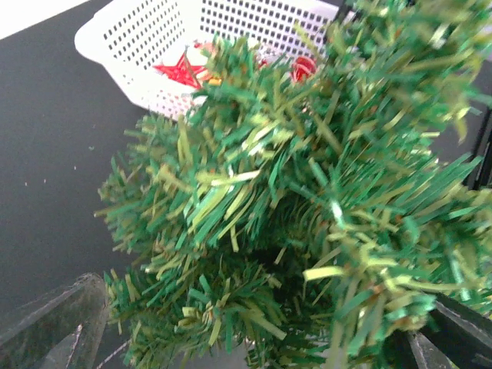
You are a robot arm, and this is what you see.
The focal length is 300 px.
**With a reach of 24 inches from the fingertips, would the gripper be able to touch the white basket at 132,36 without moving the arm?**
Yes

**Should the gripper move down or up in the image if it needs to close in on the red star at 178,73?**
Up

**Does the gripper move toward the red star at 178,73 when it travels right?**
No

